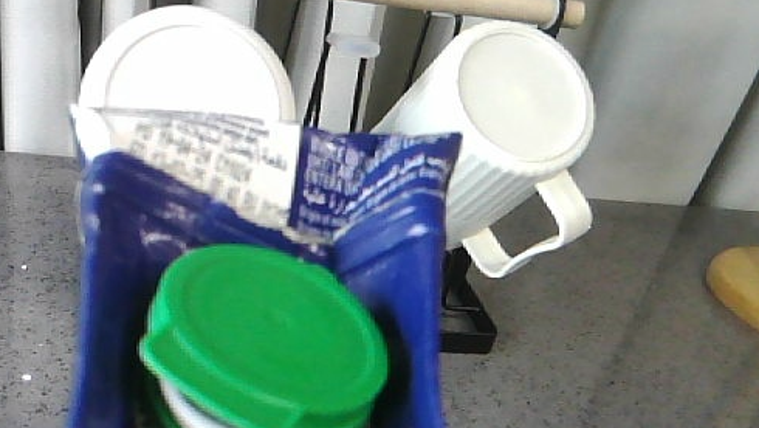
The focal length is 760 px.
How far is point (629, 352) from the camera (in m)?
0.453
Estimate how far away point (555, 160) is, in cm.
32.7
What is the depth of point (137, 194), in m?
0.091
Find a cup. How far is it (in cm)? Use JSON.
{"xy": [504, 86], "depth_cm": 33.2}
